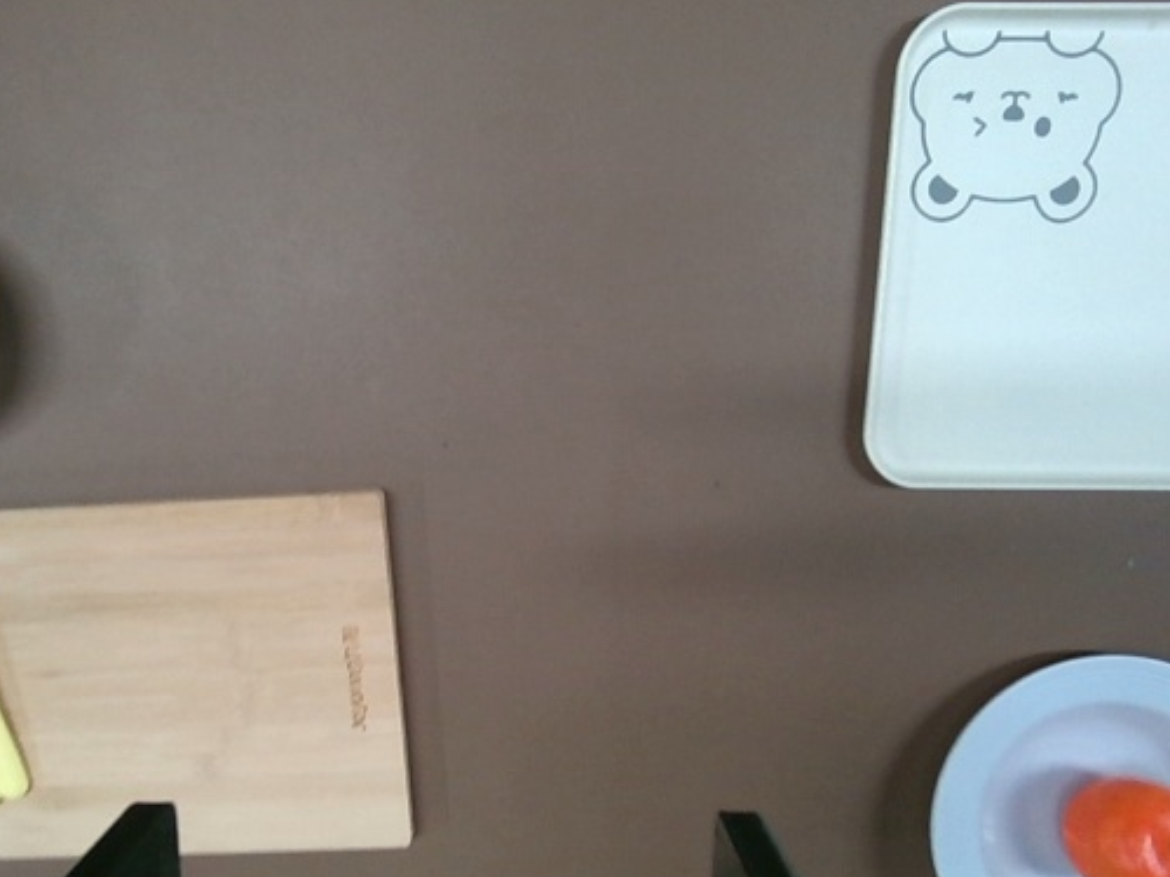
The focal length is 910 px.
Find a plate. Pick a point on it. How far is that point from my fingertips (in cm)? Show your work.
Where the fingertips would meet: at (447, 862), depth ≈ 16.4 cm
Plate: at (1063, 350), depth ≈ 53.1 cm
Ahead = object depth − fingertip depth = 53.1 − 16.4 = 36.7 cm
Right of the fingertips ≈ 34.0 cm
Down from the fingertips ≈ -16.2 cm
Distance = √(ahead² + right² + down²) = √(36.7² + 34.0² + (-16.2)²) = 52.6 cm
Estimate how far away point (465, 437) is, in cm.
55.2
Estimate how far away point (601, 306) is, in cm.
53.3
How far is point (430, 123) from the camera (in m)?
0.511
